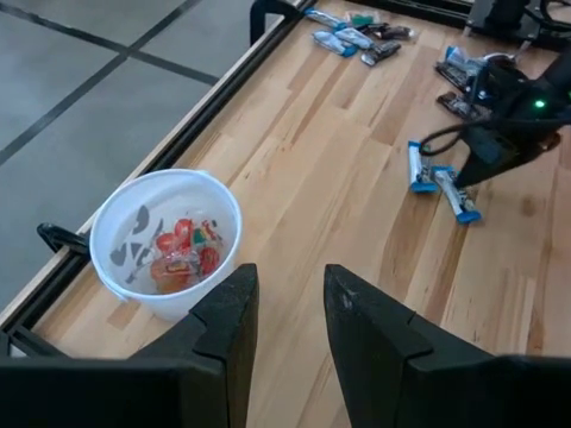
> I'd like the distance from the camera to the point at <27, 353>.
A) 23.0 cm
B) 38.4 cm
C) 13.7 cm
B)
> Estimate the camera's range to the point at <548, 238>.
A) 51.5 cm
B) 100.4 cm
A)
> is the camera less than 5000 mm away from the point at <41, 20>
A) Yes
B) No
A)
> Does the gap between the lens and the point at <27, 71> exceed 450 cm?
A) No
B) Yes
A)
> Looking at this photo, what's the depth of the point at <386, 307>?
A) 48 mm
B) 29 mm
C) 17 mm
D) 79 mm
D)
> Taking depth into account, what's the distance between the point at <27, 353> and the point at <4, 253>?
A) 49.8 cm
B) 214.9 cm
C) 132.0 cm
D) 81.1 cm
C)
